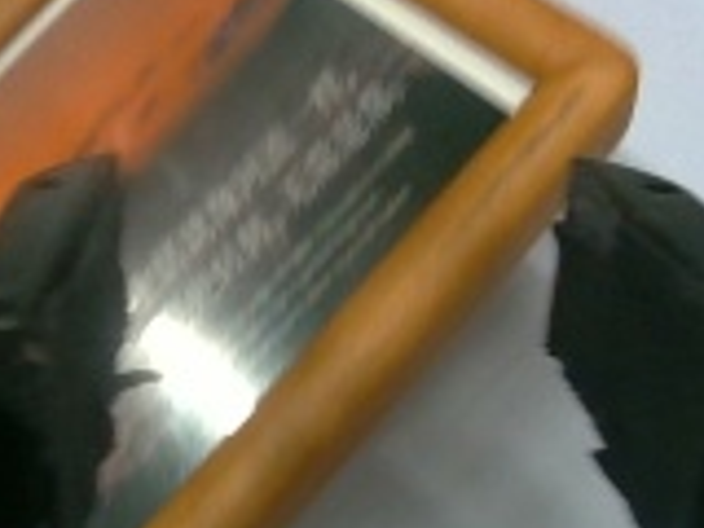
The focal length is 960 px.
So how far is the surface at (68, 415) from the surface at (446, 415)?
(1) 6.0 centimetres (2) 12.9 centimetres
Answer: 2
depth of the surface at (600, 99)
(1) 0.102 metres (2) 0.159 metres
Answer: 2
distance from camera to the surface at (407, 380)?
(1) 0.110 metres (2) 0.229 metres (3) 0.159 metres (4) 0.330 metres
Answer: 3
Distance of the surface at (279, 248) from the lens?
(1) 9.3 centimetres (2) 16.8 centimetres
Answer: 2
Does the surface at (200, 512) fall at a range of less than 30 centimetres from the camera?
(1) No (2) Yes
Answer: 2
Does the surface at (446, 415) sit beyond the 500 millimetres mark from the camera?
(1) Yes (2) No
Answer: 2
